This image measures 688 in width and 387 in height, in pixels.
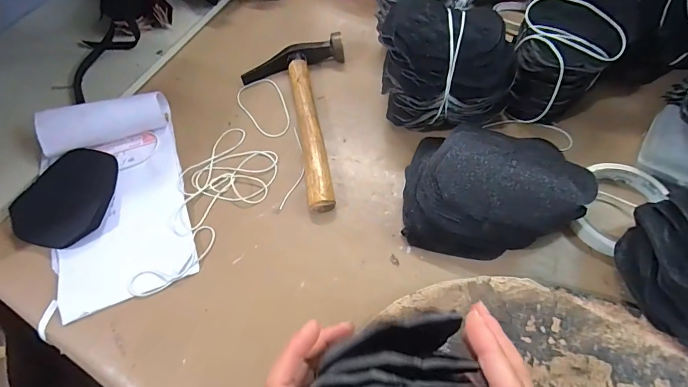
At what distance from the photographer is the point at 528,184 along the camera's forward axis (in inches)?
11.98

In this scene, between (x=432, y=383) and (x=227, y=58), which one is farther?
(x=227, y=58)

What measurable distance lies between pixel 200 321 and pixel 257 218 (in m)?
0.108

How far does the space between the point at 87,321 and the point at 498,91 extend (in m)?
0.436

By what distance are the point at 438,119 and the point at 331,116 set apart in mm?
126

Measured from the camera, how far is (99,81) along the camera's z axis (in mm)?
486

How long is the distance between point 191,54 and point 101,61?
4.42 inches

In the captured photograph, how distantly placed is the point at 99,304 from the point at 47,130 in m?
0.209

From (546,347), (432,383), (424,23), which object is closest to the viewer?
(432,383)

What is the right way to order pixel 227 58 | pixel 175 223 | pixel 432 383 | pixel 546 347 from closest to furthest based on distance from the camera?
1. pixel 432 383
2. pixel 546 347
3. pixel 175 223
4. pixel 227 58

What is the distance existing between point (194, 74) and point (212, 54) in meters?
0.040

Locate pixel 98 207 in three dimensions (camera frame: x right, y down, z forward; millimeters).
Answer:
(-250, 15, 384)

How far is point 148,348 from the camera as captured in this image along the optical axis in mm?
328

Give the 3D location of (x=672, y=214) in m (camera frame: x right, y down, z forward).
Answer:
(0.249, 0.016, 0.287)

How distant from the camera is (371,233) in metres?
0.367

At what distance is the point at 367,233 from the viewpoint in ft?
1.204

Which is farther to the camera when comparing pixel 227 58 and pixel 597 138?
pixel 227 58

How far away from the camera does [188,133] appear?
0.448m

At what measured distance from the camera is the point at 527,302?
0.308 meters

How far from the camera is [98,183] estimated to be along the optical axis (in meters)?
0.394

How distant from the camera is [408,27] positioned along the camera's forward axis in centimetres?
33.3

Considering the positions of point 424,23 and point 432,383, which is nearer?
point 432,383

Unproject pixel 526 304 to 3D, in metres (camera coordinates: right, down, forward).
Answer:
(0.148, 0.090, 0.307)
